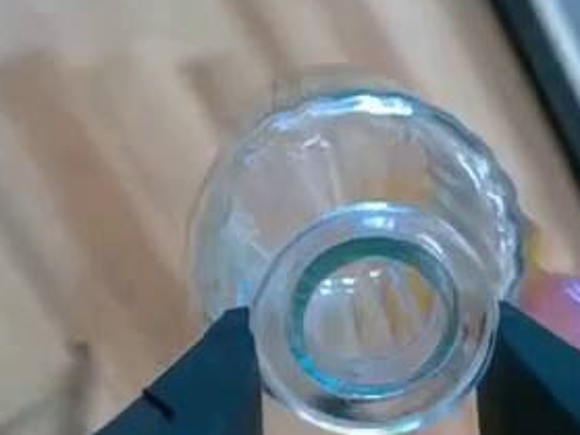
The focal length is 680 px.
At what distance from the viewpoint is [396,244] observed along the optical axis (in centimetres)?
9.5

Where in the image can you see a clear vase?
(362, 271)

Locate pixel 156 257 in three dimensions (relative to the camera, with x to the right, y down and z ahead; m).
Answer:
(-0.071, 0.021, 0.365)

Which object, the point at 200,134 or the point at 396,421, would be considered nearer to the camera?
the point at 396,421

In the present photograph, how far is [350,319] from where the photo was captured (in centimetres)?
9.7

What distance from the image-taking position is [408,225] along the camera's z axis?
0.314 feet

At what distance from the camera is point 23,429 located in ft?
1.112

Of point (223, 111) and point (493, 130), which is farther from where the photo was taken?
point (493, 130)

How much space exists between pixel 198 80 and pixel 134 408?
0.315 metres

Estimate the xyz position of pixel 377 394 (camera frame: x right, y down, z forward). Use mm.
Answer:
(12, 25, 96)

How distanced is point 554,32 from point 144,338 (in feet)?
0.984

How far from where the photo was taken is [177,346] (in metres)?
0.368

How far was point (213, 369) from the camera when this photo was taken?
0.081 metres

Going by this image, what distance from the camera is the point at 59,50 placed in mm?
352

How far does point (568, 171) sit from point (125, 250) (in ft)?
0.903

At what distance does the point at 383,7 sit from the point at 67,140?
19.4 centimetres

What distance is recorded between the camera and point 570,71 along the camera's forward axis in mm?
415

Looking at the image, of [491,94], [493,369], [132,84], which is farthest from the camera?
[491,94]
